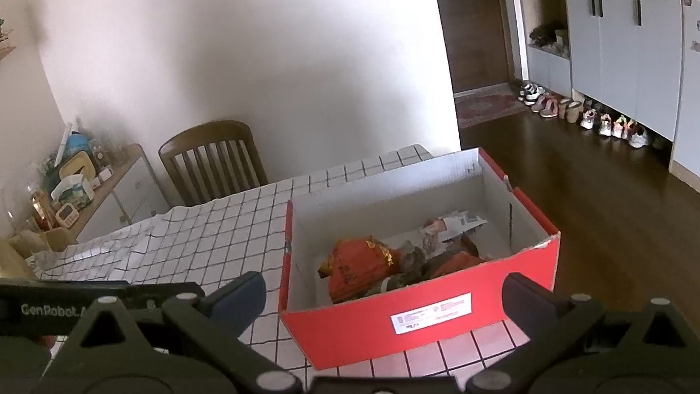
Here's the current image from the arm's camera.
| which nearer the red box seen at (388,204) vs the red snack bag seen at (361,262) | the red snack bag |
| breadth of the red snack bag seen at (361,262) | 8.1 centimetres |
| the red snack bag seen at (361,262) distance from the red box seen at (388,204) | 11.9 centimetres |
